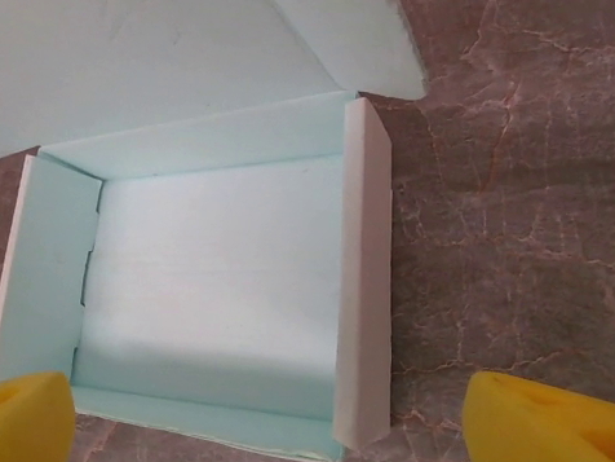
1. Looking at this photo, which direction (right or left) should the gripper shift to line up with the lid located at (16, 25)?
A. left B. right
A
2. Tell me whether the lid located at (16, 25) is left or right of the paper box located at (185, 48) in the image.
A. right B. left
B
3. After the gripper moves 5 inches in its pointing direction, are the fingertips beyond the point level with the lid located at (16, 25)?
A. No B. Yes
B
4. Up or down: which image direction moves the gripper toward the paper box located at (185, 48)?
A. down B. up
B
